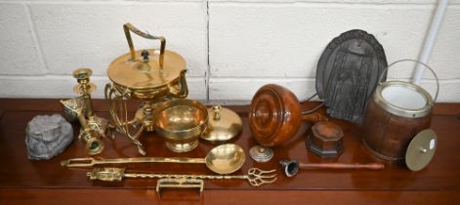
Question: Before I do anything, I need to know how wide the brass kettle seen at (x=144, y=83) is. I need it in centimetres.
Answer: It measures about 18.9 cm.

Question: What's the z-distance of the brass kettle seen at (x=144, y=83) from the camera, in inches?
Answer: Its depth is about 46.8 in.

